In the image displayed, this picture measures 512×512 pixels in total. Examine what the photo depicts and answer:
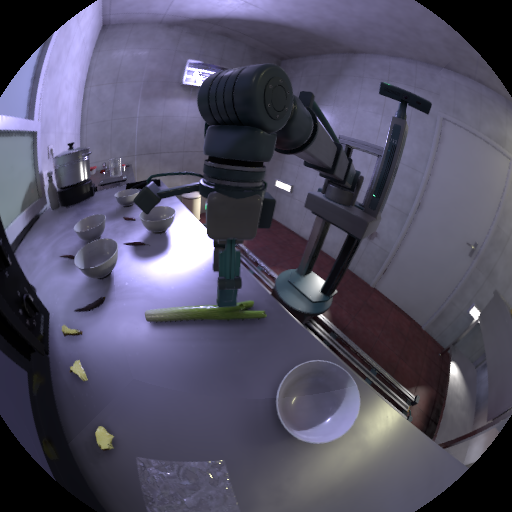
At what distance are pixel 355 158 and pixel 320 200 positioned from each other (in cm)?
130.5

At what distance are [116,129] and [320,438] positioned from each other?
244.1cm

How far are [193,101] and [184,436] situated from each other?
2.557 meters

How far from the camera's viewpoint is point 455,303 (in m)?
0.961

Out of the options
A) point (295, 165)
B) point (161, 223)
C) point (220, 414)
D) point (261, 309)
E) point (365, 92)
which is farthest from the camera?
point (295, 165)

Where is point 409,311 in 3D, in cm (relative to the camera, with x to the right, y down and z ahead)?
(168.5, 60.9, 142.5)

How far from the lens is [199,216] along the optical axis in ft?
7.452

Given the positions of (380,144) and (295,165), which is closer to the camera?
(380,144)

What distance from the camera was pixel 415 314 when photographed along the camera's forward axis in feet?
4.478

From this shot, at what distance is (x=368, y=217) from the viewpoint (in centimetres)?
71.9

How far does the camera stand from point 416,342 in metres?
1.140

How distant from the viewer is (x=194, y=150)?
193.3 centimetres

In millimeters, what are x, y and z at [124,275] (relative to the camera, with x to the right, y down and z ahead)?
(-288, 43, 324)

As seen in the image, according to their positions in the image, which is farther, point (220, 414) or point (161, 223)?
point (161, 223)

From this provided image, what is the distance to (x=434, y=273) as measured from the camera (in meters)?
1.157

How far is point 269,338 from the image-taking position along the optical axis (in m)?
0.281

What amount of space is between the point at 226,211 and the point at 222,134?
0.072 m

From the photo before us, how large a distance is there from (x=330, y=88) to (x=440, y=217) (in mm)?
1864

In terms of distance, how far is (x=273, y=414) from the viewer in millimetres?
177

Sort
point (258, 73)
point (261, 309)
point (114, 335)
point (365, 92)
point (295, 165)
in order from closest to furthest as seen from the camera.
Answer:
point (258, 73)
point (114, 335)
point (261, 309)
point (365, 92)
point (295, 165)

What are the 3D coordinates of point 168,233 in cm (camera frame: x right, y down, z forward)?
(-25.7, -6.6, 48.9)

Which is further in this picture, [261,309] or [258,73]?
[261,309]

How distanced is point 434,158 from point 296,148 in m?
1.850
